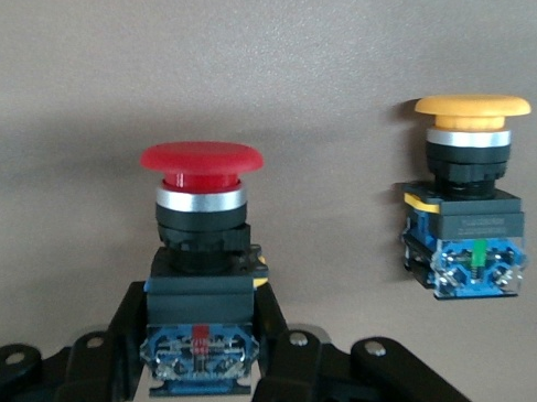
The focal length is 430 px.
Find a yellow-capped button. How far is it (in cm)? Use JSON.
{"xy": [459, 111], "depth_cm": 15.4}
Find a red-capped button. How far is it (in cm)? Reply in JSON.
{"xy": [194, 166], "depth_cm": 13.7}
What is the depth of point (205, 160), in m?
0.138
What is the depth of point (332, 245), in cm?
18.4
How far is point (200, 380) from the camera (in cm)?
13.6
